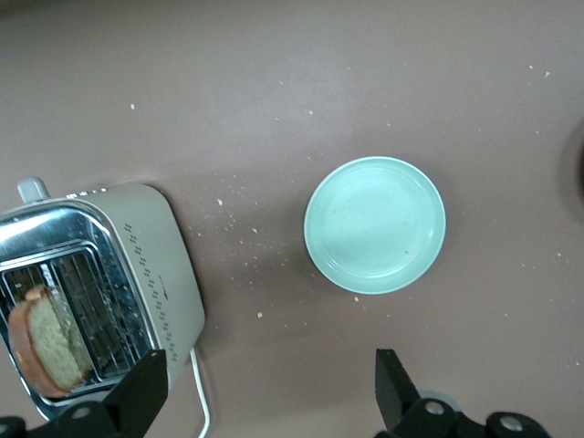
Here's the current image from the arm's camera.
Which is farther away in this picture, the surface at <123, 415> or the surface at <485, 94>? surface at <485, 94>
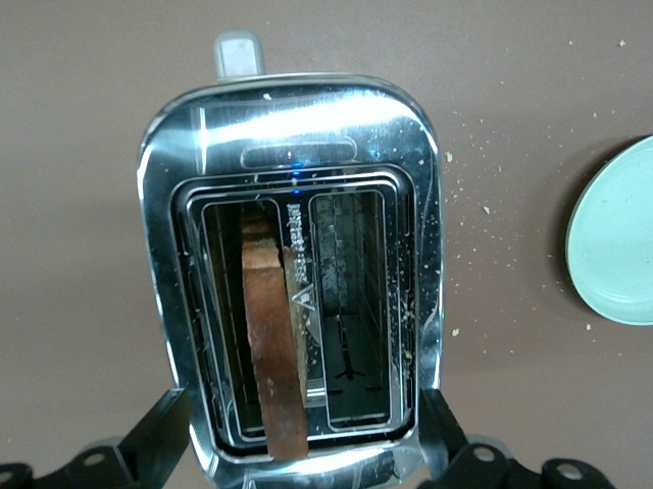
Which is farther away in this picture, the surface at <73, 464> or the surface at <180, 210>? surface at <180, 210>
